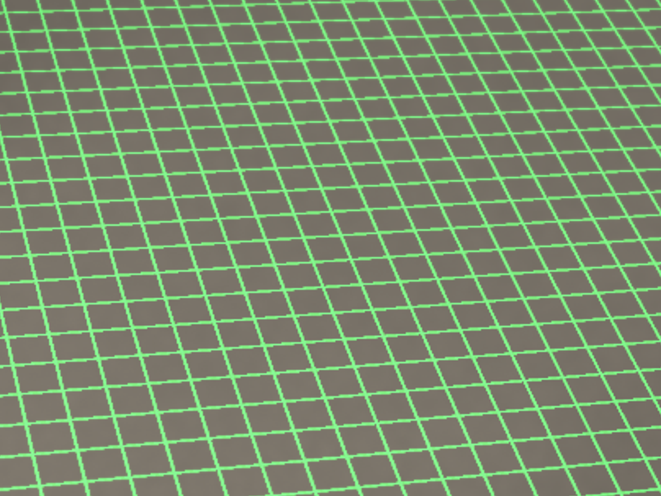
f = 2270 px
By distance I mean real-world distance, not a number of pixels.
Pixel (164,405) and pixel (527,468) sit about 98 mm from each other.
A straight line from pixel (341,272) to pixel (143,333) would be 66 mm long.
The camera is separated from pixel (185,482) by 585 mm.
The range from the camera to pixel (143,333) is 629 mm.
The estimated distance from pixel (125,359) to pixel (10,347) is 31 mm.
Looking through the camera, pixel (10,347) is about 617 mm away.
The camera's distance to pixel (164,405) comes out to 606 mm.
